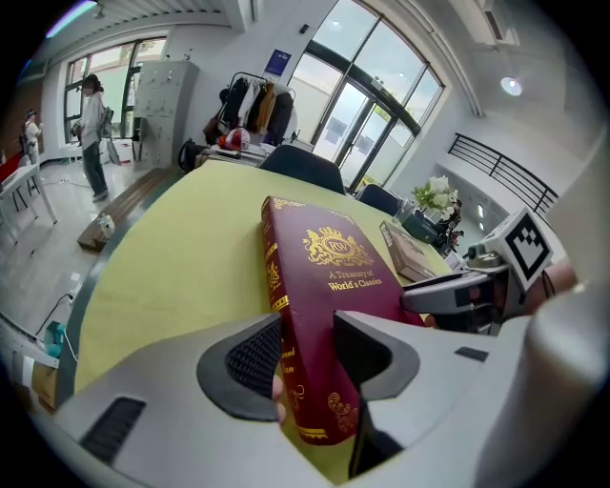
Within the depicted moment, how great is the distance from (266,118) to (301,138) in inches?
43.72

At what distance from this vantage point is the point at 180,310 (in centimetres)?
10.3

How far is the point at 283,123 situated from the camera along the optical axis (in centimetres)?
189.1

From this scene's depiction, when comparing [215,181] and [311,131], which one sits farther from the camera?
[311,131]

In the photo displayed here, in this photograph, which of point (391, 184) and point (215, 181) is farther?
point (391, 184)

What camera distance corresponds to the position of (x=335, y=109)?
239.1cm

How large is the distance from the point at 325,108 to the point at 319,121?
31.2 cm

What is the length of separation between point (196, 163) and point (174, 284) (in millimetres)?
1983

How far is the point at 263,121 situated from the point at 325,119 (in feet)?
4.85

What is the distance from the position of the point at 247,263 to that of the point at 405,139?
4872mm

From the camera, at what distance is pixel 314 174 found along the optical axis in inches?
21.28

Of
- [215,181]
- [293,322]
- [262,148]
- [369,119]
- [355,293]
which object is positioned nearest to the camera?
[293,322]

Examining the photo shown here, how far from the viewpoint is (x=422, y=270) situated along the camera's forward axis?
0.31m

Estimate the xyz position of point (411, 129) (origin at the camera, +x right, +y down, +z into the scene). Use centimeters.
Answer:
(279.5, -301.4, 275.6)

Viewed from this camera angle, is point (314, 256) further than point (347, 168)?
No

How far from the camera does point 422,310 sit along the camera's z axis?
0.12 meters

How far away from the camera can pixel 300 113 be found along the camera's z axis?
2.33 metres

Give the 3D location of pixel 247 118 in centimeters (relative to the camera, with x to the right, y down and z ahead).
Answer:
(-90.2, -186.2, 169.6)

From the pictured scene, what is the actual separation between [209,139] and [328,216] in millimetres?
2633

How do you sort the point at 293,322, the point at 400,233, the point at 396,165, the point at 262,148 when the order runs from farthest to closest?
the point at 396,165 → the point at 262,148 → the point at 400,233 → the point at 293,322

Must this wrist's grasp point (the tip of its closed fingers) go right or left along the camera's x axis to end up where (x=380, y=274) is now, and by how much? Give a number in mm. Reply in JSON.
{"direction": "right", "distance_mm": 93}

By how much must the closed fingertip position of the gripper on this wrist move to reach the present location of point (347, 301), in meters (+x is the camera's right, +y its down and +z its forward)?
(0.033, 0.008, 0.027)

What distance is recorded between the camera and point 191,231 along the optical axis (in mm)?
168

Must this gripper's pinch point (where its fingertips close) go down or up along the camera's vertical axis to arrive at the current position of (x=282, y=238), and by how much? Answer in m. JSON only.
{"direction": "up", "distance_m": 0.056}

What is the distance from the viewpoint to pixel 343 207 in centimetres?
47.5

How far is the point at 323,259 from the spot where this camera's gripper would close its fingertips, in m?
0.06

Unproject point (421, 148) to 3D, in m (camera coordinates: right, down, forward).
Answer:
(3.177, -2.584, 2.933)
